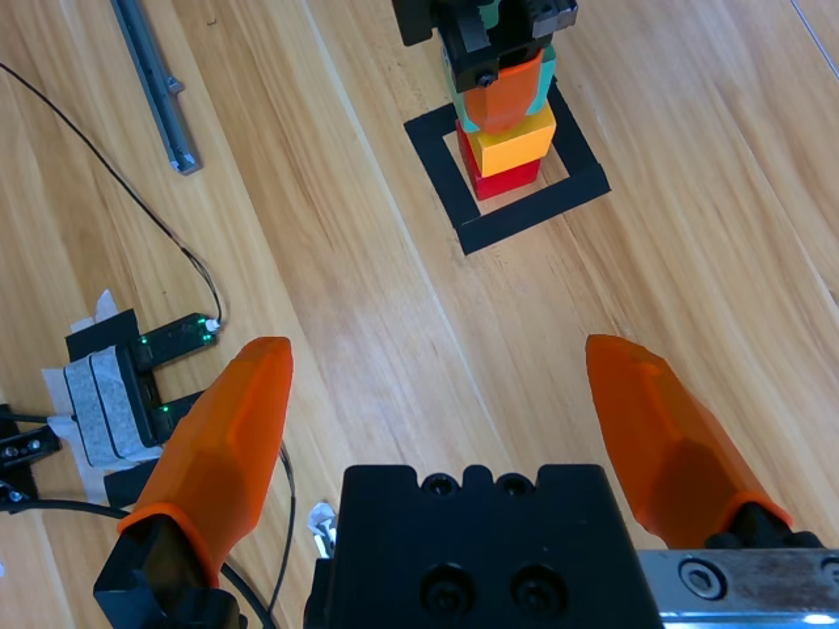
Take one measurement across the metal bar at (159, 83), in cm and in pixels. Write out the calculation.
Physical size: about 2.3 cm
Endpoints: (144, 89), (175, 77)
Size in pixels = sqrt((175 - 144)^2 + (89 - 77)^2) = 33 px
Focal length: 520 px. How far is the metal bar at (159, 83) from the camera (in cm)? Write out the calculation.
Depth = focal length * physical size / size in pixels = 520 * 2.3 / 33 = 36.2 cm
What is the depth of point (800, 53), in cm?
32.2
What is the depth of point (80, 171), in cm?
37.9
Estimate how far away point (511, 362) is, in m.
0.328
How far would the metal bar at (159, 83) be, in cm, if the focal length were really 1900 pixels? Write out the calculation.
Depth = focal length * physical size / size in pixels = 1900 * 2.3 / 33 = 132.4 cm
